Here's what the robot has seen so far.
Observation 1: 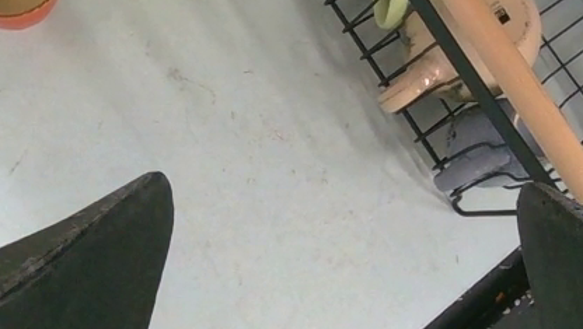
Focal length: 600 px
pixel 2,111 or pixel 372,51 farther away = Pixel 372,51
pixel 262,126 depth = 46.6 cm
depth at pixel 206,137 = 45.2 cm
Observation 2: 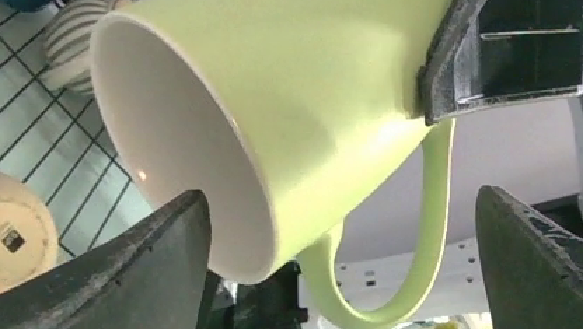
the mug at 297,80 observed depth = 14.3 cm
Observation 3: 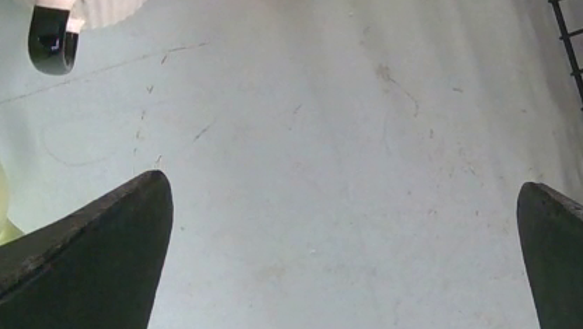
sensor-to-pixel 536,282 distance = 13.3 cm
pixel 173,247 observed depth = 35.0 cm
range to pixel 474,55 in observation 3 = 40.6 cm
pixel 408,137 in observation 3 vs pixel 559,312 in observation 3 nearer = Pixel 559,312 in observation 3
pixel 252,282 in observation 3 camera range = 36.2 cm
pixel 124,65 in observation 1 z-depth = 44.5 cm
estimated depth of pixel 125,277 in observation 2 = 9.3 cm
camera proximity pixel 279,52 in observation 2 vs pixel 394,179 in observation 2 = Pixel 279,52 in observation 2
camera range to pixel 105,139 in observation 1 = 43.2 cm
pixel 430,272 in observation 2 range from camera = 18.7 cm
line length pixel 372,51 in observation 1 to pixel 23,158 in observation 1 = 27.0 cm
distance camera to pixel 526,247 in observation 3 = 13.9 cm
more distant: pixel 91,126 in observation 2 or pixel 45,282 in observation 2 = Pixel 91,126 in observation 2
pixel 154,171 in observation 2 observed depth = 19.4 cm
